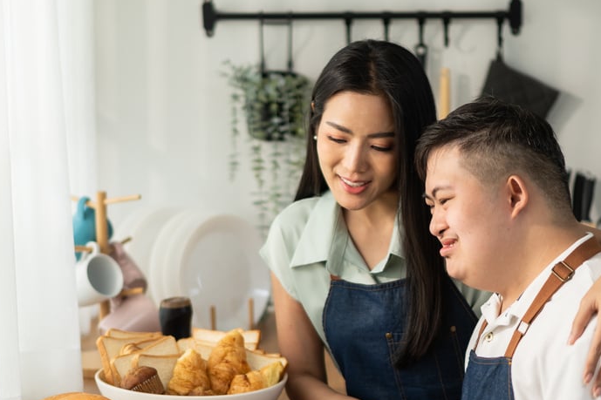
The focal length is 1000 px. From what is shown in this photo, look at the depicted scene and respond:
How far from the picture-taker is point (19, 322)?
1718 mm

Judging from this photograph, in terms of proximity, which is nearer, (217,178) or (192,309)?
(192,309)

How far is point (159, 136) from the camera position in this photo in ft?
9.94

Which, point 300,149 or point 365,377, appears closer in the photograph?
point 365,377

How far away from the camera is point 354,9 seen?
298cm

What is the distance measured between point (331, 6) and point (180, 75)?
1.62 ft

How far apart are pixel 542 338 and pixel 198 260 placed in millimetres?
1518

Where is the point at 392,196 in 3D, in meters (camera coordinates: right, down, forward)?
(0.16, -0.01, 1.76)

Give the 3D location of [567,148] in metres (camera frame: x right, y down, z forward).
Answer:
(0.79, -0.15, 3.01)

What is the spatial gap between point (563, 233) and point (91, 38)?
6.51 feet

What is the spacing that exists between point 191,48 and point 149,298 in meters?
0.92

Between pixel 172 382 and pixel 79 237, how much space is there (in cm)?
80

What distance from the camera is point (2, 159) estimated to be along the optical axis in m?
1.55

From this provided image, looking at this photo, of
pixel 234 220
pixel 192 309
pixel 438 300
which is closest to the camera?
pixel 438 300

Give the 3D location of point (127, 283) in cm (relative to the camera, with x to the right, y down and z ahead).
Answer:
(-41, 20, 234)

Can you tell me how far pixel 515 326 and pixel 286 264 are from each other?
0.56 m

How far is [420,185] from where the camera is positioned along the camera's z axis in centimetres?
168

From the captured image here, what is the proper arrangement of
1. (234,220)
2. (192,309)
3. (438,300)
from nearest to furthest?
(438,300) → (192,309) → (234,220)

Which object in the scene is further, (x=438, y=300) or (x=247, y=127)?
(x=247, y=127)

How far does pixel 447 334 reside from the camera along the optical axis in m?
1.70

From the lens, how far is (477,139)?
4.30ft

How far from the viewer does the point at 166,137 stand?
303 centimetres

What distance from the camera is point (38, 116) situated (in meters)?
1.74
